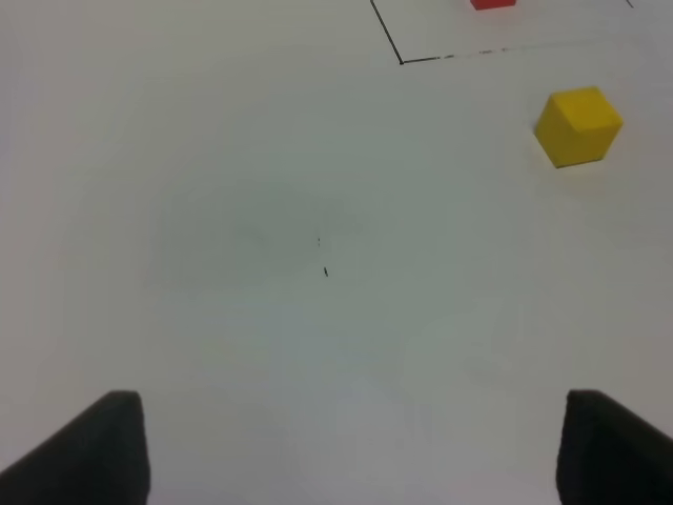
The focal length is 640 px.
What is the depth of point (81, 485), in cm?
9.4
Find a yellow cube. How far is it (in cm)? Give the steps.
Position in the image: (578, 126)
Opposite edges: (571, 90), (585, 162)
Apparent size = sqrt((585 - 571)^2 + (162 - 90)^2) = 73 px
Physical size: about 5.2 cm
Distance = focal length * physical size / apparent size = 640 * 5.2 / 73 = 45.6 cm
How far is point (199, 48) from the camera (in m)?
0.53
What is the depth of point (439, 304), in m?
0.40
